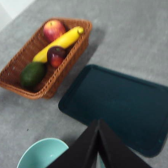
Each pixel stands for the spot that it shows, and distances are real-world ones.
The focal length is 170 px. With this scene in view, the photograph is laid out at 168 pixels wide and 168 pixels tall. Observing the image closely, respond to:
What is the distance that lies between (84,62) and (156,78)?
8.53 inches

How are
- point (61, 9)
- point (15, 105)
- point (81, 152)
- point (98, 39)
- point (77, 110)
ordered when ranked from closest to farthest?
point (81, 152) → point (77, 110) → point (15, 105) → point (98, 39) → point (61, 9)

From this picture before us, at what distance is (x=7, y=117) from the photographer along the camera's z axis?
0.505 m

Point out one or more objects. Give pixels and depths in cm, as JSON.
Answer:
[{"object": "red apple", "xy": [54, 28], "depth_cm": 54.7}, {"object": "long yellow banana", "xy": [58, 43], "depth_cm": 51.6}, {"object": "wicker basket", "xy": [11, 74], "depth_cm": 54.1}, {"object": "dark maroon fruit", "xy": [56, 56], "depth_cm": 48.1}, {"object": "dark tray", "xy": [121, 106], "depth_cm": 39.6}, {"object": "grey table", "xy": [155, 35], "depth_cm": 48.8}]

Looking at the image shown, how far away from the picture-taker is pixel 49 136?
0.424 metres

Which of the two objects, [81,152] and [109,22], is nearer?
[81,152]

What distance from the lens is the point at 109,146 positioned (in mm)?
83

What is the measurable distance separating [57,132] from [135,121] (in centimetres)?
18.9

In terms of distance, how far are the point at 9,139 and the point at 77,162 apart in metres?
0.442

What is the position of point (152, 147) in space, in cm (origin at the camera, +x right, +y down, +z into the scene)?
(13.3, 12.4, 32.5)

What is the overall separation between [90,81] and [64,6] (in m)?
0.449

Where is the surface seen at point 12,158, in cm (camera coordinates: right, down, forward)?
(-17.0, 17.9, 42.5)

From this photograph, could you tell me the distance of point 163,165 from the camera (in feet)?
1.003

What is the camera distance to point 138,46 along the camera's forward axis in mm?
488

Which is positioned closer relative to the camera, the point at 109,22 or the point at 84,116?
the point at 84,116

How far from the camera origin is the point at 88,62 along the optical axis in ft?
1.705

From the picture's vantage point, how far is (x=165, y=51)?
1.457 feet

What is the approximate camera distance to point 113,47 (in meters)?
0.518
